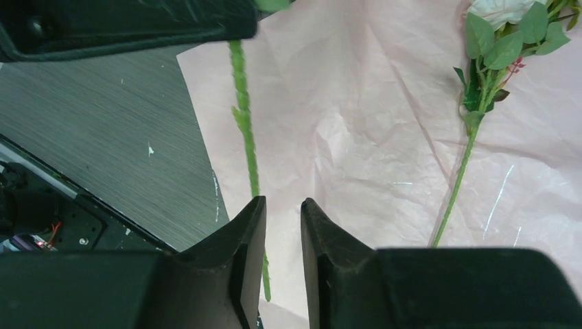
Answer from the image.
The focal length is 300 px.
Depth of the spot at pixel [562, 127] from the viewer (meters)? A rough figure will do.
0.34 m, roughly.

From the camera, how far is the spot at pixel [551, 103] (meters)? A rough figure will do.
Somewhere near 0.34 m.

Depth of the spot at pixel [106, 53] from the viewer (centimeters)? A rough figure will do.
The spot at pixel [106, 53] sits about 10 cm away.

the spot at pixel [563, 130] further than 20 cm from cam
yes

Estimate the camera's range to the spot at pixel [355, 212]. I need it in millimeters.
Roughly 370 mm.

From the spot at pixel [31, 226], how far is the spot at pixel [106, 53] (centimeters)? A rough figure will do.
approx 42 cm

